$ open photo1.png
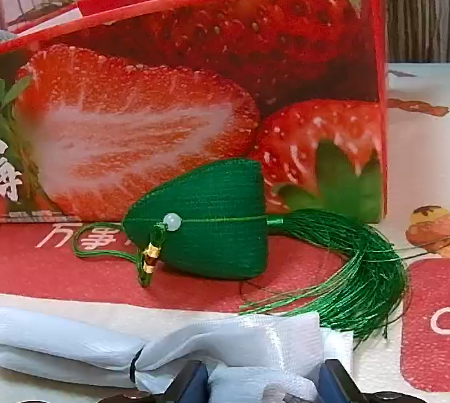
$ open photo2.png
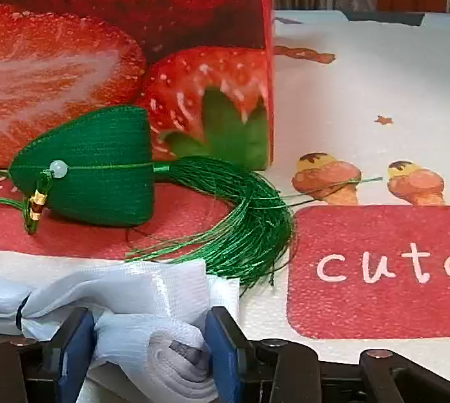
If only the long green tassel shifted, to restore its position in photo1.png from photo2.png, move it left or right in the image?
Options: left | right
right
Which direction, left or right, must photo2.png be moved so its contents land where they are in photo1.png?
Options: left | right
right
